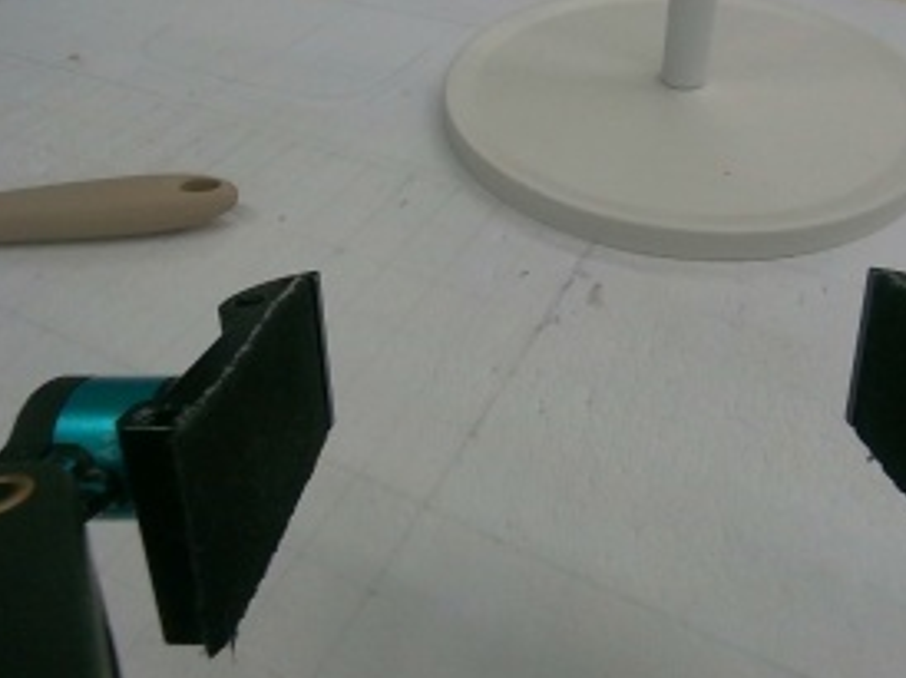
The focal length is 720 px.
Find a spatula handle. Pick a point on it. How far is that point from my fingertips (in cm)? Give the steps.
Where the fingertips would meet: at (572, 329), depth ≈ 11.2 cm
Spatula handle: at (64, 213), depth ≈ 24.5 cm
Ahead = object depth - fingertip depth = 24.5 - 11.2 = 13.3 cm
Right of the fingertips ≈ -16.3 cm
Down from the fingertips ≈ -3.2 cm
Total distance = √(ahead² + right² + down²) = √(13.3² + (-16.3)² + (-3.2)²) = 21.3 cm
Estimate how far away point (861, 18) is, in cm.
38.4
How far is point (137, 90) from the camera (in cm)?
33.5
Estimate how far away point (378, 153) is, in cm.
29.2
